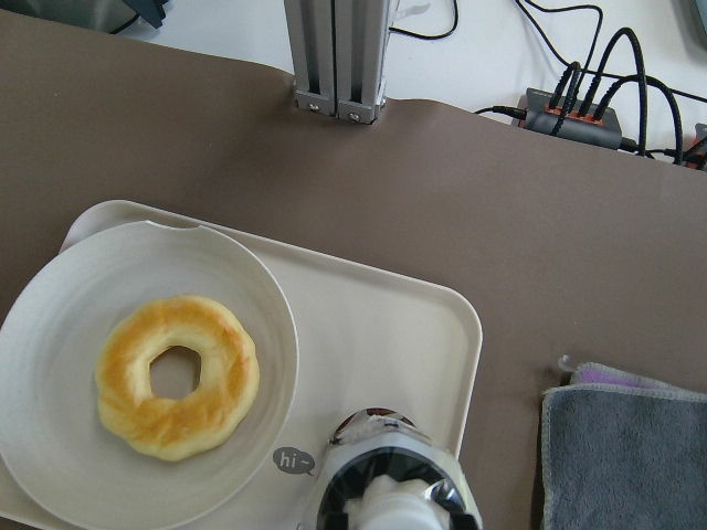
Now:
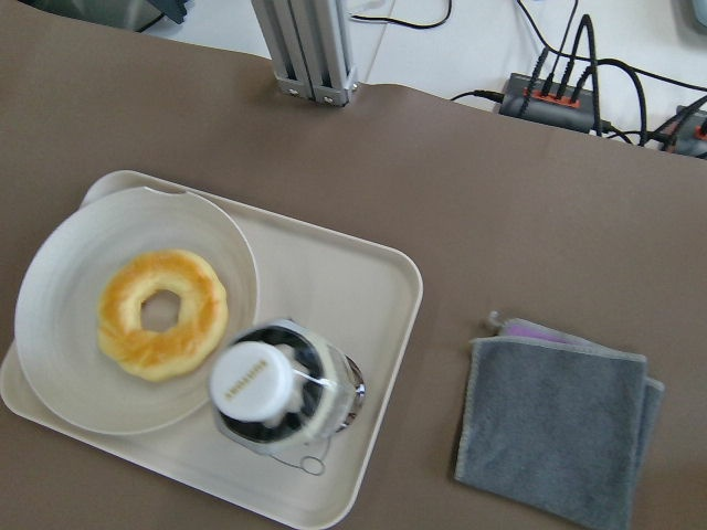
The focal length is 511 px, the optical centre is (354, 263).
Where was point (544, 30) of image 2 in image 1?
[555, 44]
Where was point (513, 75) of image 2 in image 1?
[529, 90]
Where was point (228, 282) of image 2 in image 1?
[254, 332]
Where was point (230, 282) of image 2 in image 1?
[256, 332]
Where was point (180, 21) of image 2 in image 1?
[158, 25]
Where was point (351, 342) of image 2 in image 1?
[405, 399]
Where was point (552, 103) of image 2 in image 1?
[576, 120]
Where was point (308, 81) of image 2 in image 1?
[334, 95]
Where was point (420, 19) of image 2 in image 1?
[426, 29]
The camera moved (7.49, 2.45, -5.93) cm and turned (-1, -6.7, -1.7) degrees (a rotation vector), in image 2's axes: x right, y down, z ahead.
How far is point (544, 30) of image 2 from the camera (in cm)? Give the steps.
In image 1: (555, 44)
Lens distortion: small
Without the rotation = (555, 44) rotated by (1, 6.7, 1.7) degrees = (637, 28)
Shift in x = 637 - 544 = 93 px
Pixels from centre = 637 - 354 = 283 px
Depth = (focal length · move right - pixels from centre · move ahead) / shift = (511 · 7.49 - 283 · (-5.93)) / 93 = (3827.39 - (-1678.19)) / 93 = 5505.58 / 93 = 59.2 cm
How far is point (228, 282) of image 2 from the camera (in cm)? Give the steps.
In image 1: (254, 332)
Lens distortion: small
Without the rotation = (254, 332) rotated by (1, 6.7, 1.7) degrees = (313, 320)
Shift in x = 313 - 228 = 85 px
Pixels from centre = 313 - 354 = -41 px
Depth = (focal length · move right - pixels from centre · move ahead) / shift = (511 · 7.49 - (-41) · (-5.93)) / 85 = (3827.39 - 243.13) / 85 = 3584.26 / 85 = 42.2 cm
